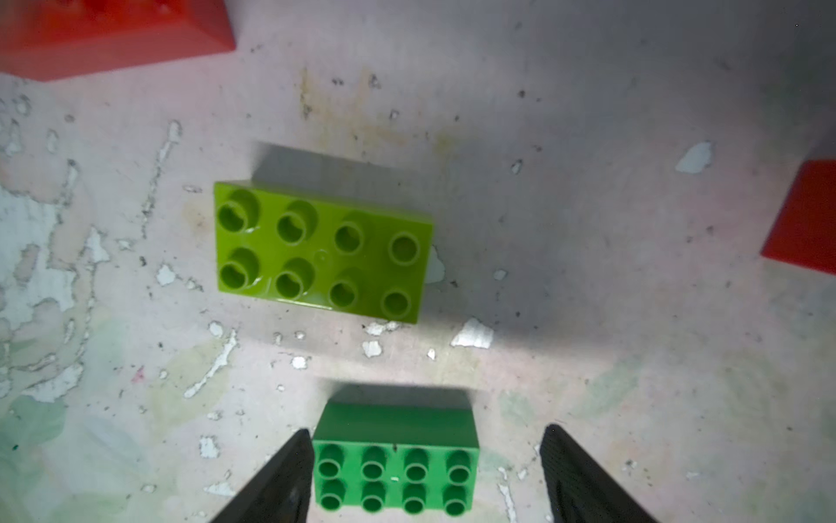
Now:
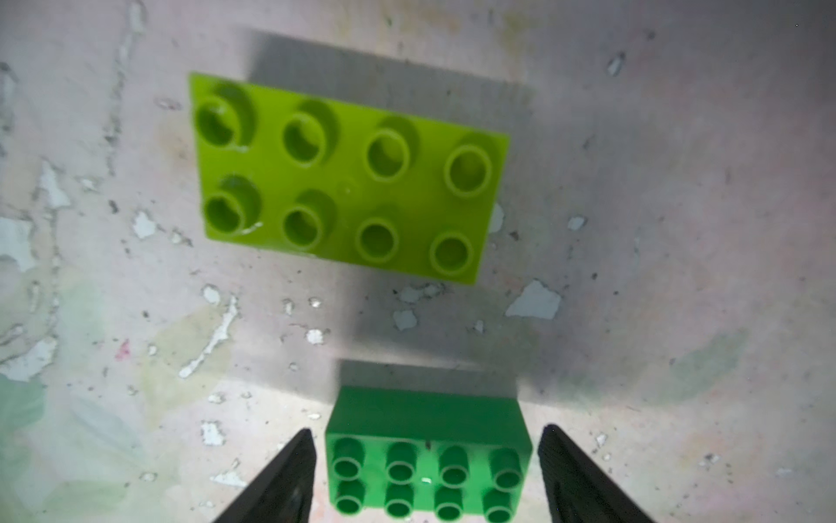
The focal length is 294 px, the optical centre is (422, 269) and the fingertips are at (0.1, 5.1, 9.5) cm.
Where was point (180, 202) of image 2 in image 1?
[196, 257]
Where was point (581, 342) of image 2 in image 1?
[513, 366]
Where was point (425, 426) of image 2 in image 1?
[394, 433]
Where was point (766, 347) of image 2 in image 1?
[658, 369]
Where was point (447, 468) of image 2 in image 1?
[409, 466]
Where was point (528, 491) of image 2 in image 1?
[482, 496]
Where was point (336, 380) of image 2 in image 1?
[316, 398]
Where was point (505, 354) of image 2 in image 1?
[453, 376]
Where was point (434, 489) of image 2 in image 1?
[402, 487]
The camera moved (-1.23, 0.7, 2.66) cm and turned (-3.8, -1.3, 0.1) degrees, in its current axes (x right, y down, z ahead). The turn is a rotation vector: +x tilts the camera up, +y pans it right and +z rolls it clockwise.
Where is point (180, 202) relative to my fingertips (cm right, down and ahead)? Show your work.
Match in image 1: (196, 257)
Lens distortion: small, but non-square pixels can throw off triangulation
Estimated depth ≈ 8.6 cm
Right of the camera ≈ -7.0 cm
Down from the camera ≈ -1.8 cm
Offset = (right, down, depth) − fingertips = (-7.0, -1.8, 8.6) − (0.1, 5.1, 9.5) = (-7.1, -6.9, -0.9) cm
If I closed now, would that point be between the fingertips? no
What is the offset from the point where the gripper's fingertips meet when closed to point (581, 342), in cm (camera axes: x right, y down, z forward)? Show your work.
Match in image 1: (513, 366)
Lens distortion: small
Without the rotation = (513, 366) rotated by (3.8, 1.3, -0.1) degrees = (519, 345)
Shift in x = 519 − 581 = -62 px
Pixels from centre = 519 − 422 = 97 px
Depth = (focal length × move right − pixels from centre × move ahead) ÷ shift = (294 × (-1.23) − 97 × 2.66) ÷ (-62) = (-361.62 − 258.02) ÷ (-62) = -619.64 ÷ (-62) = 10.0 cm
Right of the camera ≈ 5.4 cm
Down from the camera ≈ 2.3 cm
Offset = (right, down, depth) − fingertips = (5.4, 2.3, 10.0) − (0.1, 5.1, 9.5) = (5.3, -2.8, 0.5) cm
If I closed now, would that point be between the fingertips? no
